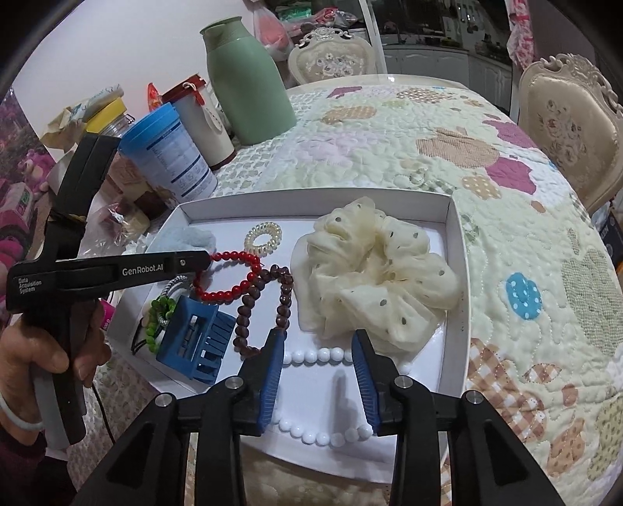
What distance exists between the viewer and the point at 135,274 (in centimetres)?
11.5

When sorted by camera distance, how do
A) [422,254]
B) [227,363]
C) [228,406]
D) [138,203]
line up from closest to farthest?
[228,406] < [422,254] < [227,363] < [138,203]

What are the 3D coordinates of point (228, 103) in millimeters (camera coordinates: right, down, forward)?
(-158, -320, 339)

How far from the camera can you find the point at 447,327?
0.145m

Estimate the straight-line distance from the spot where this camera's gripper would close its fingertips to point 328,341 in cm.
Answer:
4.1

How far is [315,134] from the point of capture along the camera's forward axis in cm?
36.0

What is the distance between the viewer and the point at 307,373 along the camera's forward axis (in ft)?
0.522

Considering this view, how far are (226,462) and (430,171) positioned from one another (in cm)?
30.3

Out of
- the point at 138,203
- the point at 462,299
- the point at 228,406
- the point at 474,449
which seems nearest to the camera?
the point at 474,449

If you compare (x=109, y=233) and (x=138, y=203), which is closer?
(x=109, y=233)

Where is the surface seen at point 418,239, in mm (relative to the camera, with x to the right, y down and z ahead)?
(74, -26, 156)

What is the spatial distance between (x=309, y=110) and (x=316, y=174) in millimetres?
293

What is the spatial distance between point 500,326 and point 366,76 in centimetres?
84.0

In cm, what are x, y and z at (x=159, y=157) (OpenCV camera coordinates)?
(-21.6, -16.7, 25.6)

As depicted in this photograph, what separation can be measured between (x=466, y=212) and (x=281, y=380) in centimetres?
22.5

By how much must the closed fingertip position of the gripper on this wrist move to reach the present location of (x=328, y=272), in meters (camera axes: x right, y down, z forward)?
(0.009, -0.039, 0.040)

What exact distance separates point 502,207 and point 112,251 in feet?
1.820

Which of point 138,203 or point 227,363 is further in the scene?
point 138,203

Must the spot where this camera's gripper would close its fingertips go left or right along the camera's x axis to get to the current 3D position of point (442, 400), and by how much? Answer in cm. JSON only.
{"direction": "right", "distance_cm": 4.7}

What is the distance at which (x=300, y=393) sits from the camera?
15.3 centimetres

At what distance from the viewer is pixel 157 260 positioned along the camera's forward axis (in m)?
0.135

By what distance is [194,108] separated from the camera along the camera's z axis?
283 millimetres

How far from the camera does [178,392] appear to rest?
0.157m

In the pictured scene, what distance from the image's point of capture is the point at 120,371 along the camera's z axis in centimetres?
20.7

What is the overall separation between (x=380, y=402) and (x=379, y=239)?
121 millimetres

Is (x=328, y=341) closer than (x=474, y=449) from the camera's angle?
No

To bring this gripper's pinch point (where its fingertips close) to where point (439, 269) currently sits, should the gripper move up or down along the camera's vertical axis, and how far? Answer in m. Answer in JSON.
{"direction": "up", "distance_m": 0.041}
